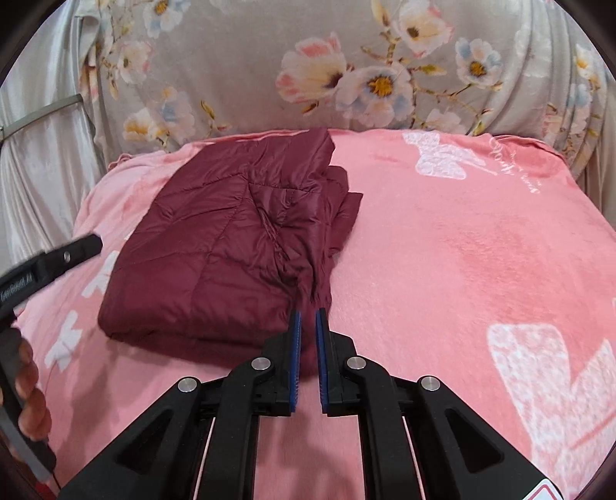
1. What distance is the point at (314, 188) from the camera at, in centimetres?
19.6 centimetres from the camera.
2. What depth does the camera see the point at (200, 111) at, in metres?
I'd estimate 0.545 metres.
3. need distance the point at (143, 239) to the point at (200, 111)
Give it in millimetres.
roughly 556 millimetres
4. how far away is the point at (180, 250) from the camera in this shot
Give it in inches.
The camera is 6.7 inches from the point at (180, 250).
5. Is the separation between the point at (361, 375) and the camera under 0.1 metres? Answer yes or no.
yes
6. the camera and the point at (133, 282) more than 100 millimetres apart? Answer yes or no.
yes
